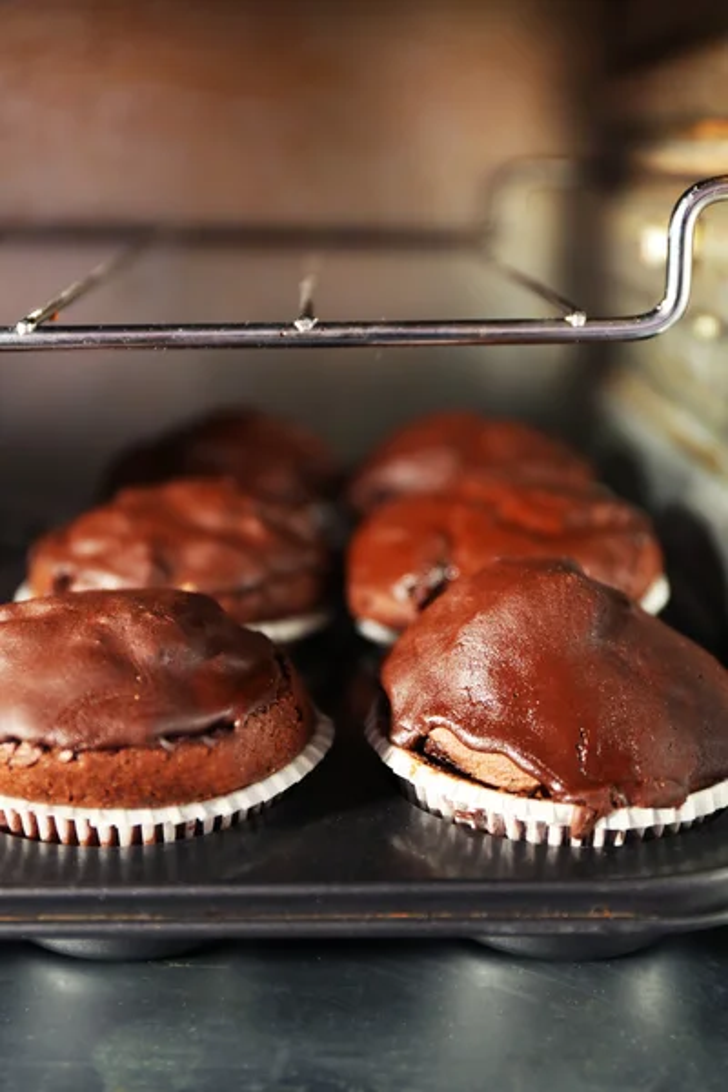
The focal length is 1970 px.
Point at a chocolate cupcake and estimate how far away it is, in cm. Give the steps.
Position in the image: (490, 534)
Endpoints: (348, 563), (650, 526)
Apparent size = √((650 − 348)² + (563 − 526)²) = 304 px
Physical size ≈ 7.6 cm
Depth = focal length × physical size ÷ apparent size = 1970 × 7.6 ÷ 304 = 49.2 cm
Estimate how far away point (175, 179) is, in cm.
61.4
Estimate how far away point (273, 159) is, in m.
0.615
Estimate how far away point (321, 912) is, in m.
0.381
